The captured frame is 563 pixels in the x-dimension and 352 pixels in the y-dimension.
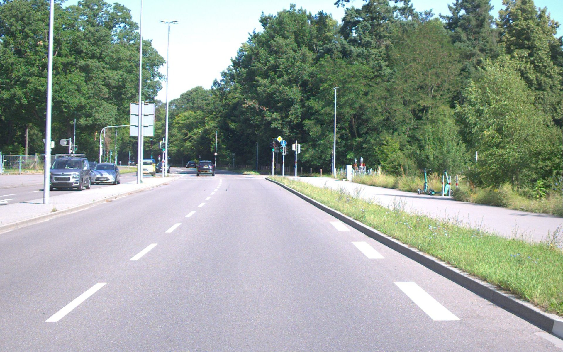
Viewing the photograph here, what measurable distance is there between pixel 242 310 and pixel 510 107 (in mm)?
30656

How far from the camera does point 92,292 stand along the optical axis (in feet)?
38.5

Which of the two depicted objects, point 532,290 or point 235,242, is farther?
point 235,242

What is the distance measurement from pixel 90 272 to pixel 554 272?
6.19 meters

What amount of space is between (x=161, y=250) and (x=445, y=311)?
25.9 feet

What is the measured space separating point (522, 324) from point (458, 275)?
3332 mm

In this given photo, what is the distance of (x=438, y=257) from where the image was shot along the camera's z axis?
14647 mm

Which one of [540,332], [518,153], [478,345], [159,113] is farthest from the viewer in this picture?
[159,113]

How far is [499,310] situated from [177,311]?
3.29m

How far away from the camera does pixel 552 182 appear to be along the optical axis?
3283 cm

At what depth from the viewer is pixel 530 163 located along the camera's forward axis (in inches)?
1508

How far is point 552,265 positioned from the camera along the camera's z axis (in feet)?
40.2

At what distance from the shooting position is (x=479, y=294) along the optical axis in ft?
37.5

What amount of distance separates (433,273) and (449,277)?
1.55ft

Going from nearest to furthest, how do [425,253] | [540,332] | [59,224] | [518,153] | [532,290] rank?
[540,332], [532,290], [425,253], [59,224], [518,153]

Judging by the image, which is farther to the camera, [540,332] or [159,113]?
[159,113]

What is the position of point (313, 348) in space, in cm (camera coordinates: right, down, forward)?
(28, 144, 832)

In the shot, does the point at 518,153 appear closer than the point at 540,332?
No

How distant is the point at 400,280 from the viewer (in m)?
12.8

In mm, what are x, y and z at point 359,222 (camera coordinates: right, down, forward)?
(1846, 1162, 23324)

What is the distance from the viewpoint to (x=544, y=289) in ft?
32.8

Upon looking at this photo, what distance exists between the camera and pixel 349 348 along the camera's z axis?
8.20 meters

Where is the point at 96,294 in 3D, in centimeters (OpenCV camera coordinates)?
(-210, 139, 1154)
